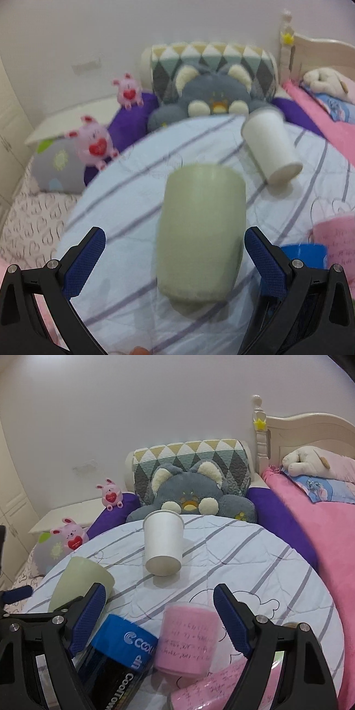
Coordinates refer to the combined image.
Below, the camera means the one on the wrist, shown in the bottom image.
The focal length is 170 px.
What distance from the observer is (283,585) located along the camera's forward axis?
0.20 m

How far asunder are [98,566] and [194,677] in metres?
0.18

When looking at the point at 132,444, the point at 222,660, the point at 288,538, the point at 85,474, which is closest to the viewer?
the point at 222,660

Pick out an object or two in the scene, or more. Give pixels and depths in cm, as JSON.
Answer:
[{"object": "pink cup", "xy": [186, 639], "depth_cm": 12.5}, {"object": "green cup", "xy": [79, 582], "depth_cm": 18.0}]

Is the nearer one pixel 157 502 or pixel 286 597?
pixel 286 597

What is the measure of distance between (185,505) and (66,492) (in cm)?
118.0

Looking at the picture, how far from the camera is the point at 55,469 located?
111.9cm

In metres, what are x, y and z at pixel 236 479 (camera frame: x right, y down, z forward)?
(0.319, -0.286, 0.836)

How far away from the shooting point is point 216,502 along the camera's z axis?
2.480ft

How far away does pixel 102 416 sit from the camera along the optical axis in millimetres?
857

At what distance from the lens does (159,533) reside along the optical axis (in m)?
0.25

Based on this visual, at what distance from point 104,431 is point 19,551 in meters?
1.50

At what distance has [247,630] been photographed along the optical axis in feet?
0.23

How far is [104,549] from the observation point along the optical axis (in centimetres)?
32.4

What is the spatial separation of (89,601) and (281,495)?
0.88 metres

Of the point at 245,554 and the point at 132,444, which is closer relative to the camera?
the point at 245,554

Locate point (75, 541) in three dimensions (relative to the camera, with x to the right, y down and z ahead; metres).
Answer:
(-0.355, 0.029, 0.513)

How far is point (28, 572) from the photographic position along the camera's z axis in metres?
0.91
